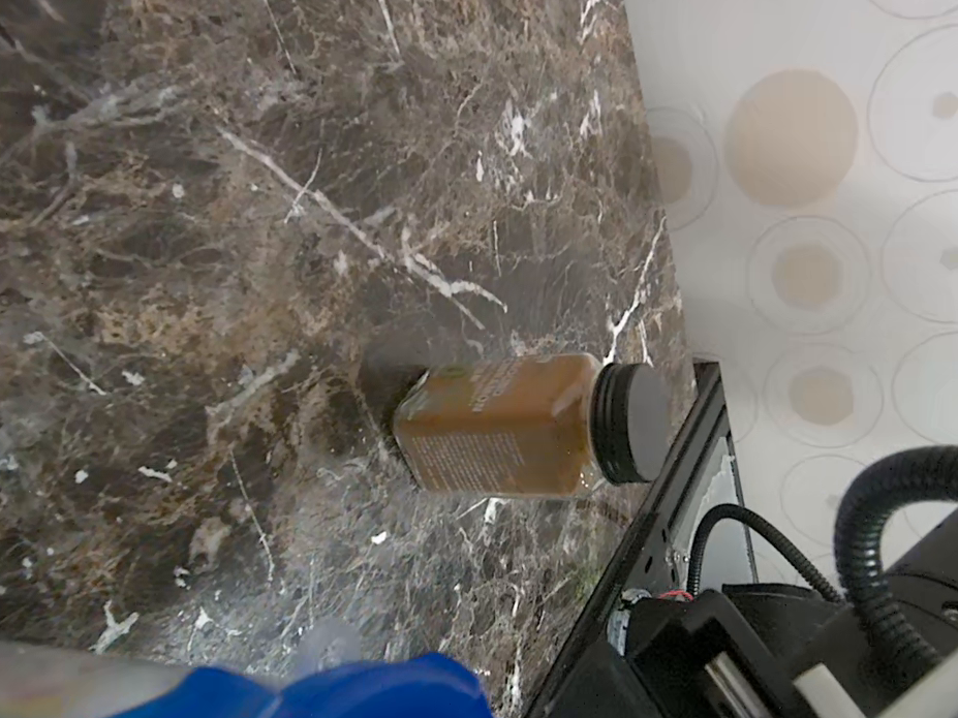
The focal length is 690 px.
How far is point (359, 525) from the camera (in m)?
0.28
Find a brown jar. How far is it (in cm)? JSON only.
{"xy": [524, 427], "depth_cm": 25.9}
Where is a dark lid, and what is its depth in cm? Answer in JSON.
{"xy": [627, 401], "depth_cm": 24.4}
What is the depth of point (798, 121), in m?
0.57
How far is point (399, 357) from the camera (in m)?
0.30
